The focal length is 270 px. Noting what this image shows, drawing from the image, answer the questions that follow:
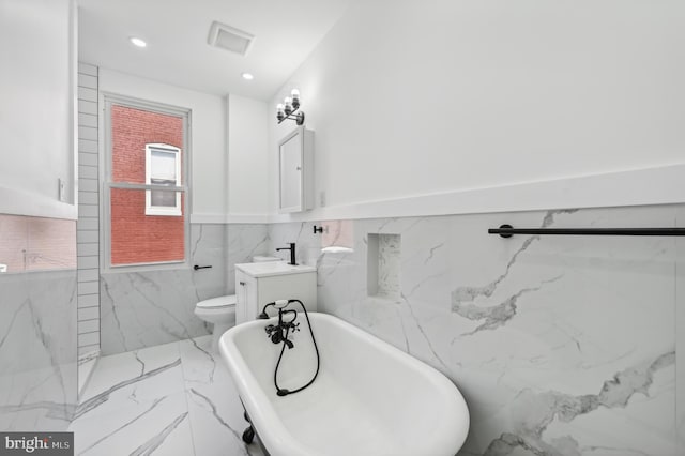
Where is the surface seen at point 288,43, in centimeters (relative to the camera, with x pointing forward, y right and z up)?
(222, -44, 150)

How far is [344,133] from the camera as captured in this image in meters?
1.94

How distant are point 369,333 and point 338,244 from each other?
0.63m

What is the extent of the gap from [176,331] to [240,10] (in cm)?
294

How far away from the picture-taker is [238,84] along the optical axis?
2846mm

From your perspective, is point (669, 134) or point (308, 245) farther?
point (308, 245)

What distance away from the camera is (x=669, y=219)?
27.6 inches

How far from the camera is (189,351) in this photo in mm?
2693

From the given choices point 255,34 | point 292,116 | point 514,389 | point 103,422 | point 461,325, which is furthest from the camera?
point 292,116

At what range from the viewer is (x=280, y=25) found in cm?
203

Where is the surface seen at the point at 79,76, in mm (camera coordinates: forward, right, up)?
(2453, -2349, 1354)

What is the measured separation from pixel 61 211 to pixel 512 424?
2264mm

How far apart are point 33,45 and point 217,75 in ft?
5.79

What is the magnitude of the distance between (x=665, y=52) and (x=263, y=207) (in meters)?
3.11

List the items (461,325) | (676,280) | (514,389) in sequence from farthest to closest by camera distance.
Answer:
1. (461,325)
2. (514,389)
3. (676,280)

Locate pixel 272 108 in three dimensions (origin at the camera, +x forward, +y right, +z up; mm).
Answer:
(3156, -806, 1372)

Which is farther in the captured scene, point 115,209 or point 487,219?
point 115,209

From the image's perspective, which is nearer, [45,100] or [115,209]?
[45,100]

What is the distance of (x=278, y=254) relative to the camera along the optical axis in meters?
2.94

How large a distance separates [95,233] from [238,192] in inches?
51.9

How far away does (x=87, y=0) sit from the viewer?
180cm

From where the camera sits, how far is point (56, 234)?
4.53 ft

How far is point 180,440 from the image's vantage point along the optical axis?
1.57 metres
